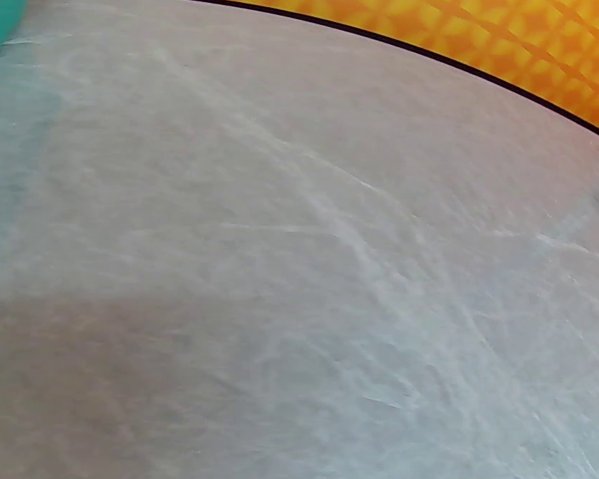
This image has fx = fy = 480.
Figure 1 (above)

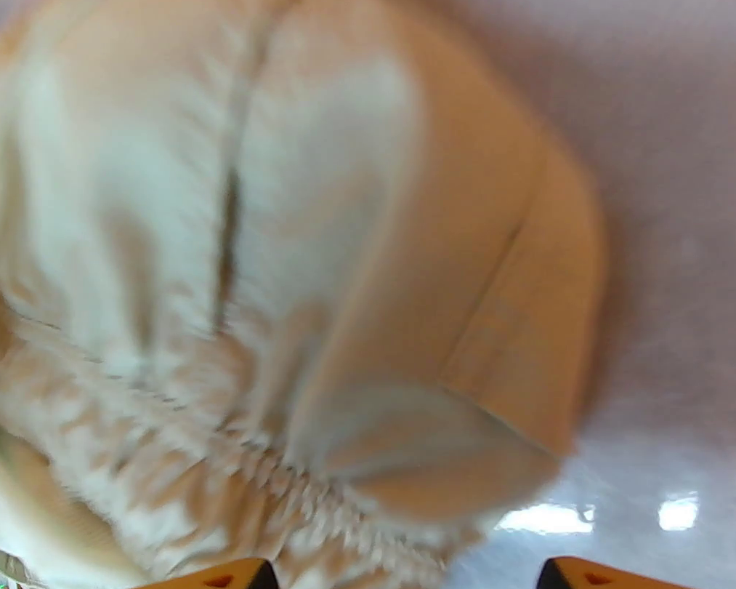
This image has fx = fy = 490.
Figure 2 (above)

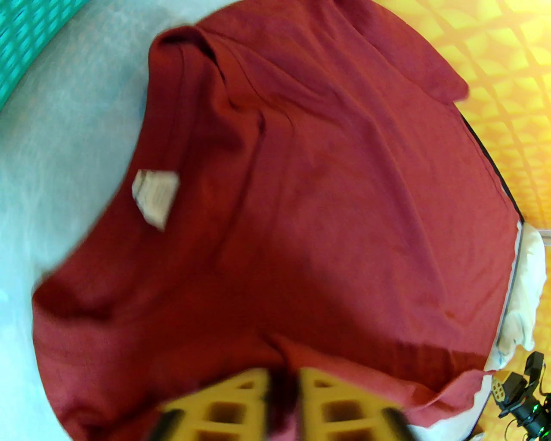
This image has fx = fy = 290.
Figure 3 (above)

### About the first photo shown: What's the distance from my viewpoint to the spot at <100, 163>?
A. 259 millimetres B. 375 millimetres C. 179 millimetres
A

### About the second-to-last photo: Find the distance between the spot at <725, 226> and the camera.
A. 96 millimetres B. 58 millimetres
A

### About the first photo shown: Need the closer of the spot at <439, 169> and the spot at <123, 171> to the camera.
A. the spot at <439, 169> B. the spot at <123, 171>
B

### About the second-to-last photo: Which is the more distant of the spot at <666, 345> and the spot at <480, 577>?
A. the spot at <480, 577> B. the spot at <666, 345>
A

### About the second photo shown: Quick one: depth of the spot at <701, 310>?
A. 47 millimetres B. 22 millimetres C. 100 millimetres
C

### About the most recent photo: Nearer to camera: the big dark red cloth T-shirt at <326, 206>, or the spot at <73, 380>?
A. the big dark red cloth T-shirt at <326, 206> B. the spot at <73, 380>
B

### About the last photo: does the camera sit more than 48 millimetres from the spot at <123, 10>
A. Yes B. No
A

